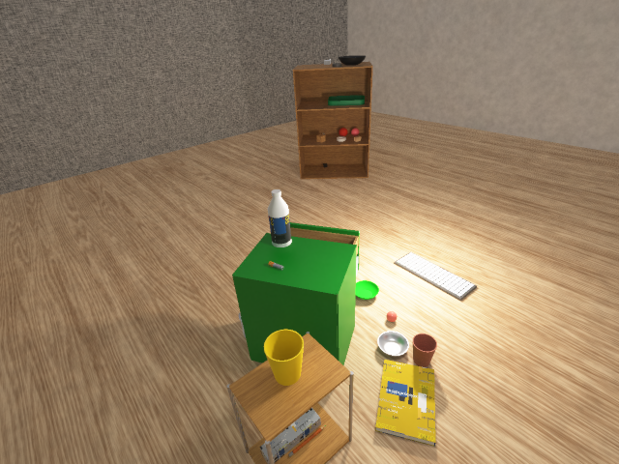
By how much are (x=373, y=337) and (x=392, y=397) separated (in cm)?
25.9

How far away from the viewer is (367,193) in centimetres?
238.6

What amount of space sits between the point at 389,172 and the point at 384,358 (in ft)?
5.857

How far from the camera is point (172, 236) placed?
202.6 cm

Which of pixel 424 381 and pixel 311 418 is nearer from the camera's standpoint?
pixel 311 418

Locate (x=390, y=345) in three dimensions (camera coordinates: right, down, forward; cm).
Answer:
(30.0, 42.2, 125.8)

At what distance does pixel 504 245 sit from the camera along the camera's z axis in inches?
69.75

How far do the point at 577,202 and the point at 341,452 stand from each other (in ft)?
6.981

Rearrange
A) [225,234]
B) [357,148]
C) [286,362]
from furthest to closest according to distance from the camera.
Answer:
[357,148]
[225,234]
[286,362]

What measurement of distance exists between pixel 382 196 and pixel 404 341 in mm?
1272

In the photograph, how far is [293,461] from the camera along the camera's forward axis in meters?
0.936

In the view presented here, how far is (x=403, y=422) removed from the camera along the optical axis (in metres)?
0.998

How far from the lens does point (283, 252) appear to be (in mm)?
1125

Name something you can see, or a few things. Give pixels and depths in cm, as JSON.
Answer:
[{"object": "book", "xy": [407, 402], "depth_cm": 105.0}, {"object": "bowl", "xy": [393, 343], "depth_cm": 126.4}, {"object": "cup", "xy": [284, 350], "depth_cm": 83.8}]

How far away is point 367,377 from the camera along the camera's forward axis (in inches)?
45.45

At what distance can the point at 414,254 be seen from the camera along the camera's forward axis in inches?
67.40

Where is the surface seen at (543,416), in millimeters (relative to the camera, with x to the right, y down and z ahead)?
(699, 551, 1013)

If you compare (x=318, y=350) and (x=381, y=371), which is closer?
(x=318, y=350)
